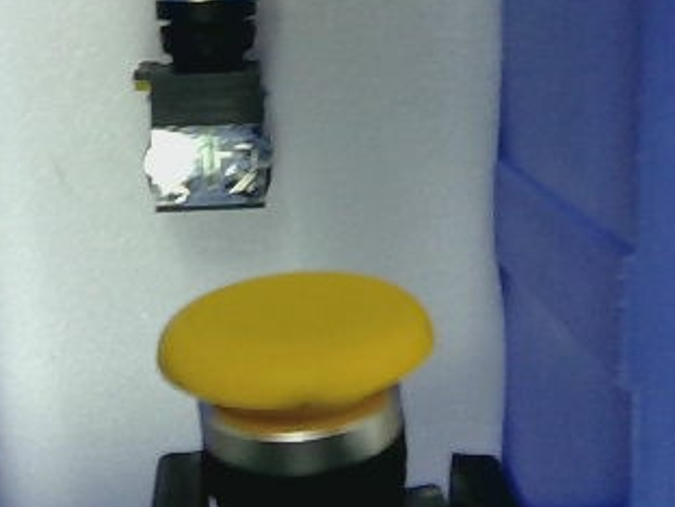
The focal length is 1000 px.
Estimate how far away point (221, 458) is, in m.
0.142
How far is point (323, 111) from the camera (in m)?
0.315
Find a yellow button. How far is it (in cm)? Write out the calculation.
Location: (299, 343)
Edge pixels: (161, 343), (431, 343)
Size in pixels = 431 - 161 = 270 px
Actual size: about 4.0 cm
Depth = focal length * actual size / size in pixels = 1000 * 4.0 / 270 = 14.8 cm
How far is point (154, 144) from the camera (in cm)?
28.6
